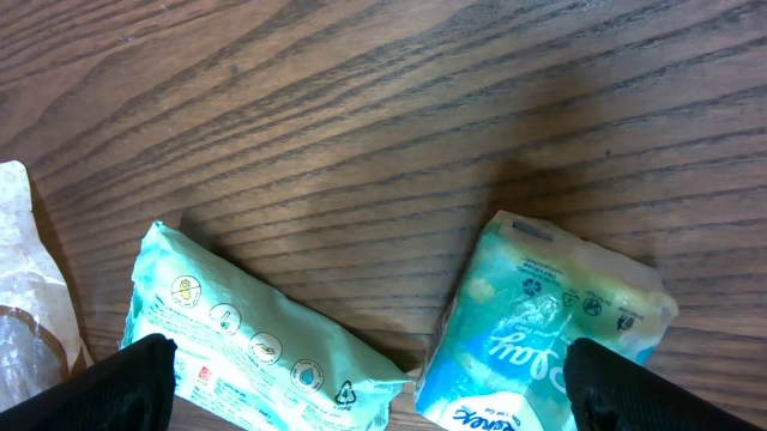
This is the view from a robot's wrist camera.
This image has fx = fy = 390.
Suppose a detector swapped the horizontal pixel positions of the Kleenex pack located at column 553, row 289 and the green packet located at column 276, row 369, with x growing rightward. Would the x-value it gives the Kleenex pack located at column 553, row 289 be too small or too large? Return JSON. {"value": "too small"}
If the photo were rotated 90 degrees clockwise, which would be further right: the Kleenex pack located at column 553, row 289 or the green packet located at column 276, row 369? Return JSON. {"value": "the Kleenex pack"}
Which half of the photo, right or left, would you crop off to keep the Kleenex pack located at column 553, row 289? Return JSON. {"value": "left"}
